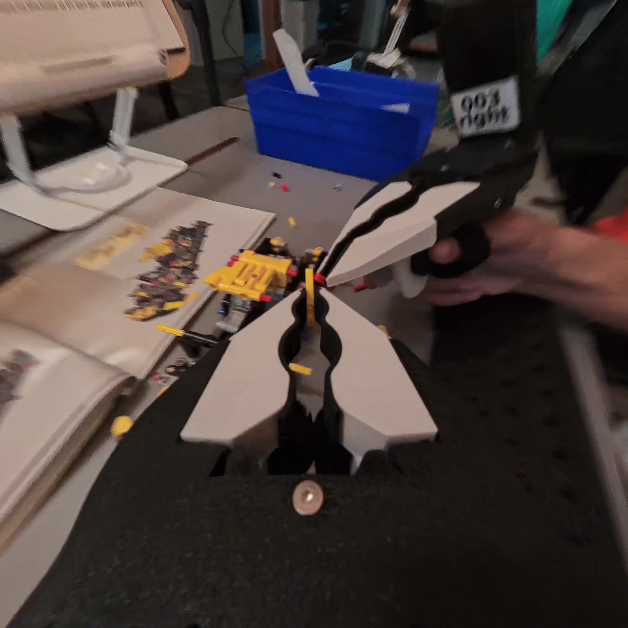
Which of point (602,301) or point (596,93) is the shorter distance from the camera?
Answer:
point (602,301)
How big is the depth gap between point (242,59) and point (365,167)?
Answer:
about 382.6cm
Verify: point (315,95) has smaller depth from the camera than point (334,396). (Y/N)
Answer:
N
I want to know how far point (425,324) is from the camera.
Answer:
about 25.9cm
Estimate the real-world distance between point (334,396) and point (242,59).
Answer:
about 599.7cm
